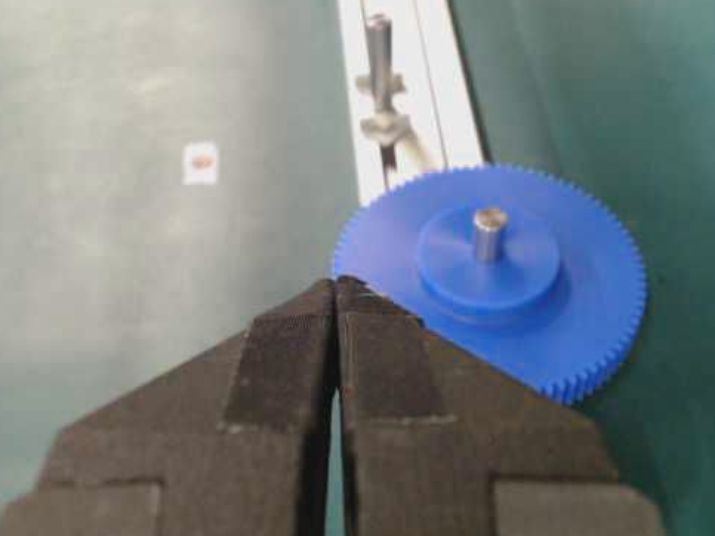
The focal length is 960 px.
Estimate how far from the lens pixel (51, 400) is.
about 16.3 inches
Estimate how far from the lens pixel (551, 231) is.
about 15.6 inches
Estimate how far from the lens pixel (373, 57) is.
about 18.2 inches
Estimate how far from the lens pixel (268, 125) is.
about 20.8 inches
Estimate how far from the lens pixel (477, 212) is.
about 14.3 inches
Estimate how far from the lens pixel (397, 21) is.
about 21.6 inches
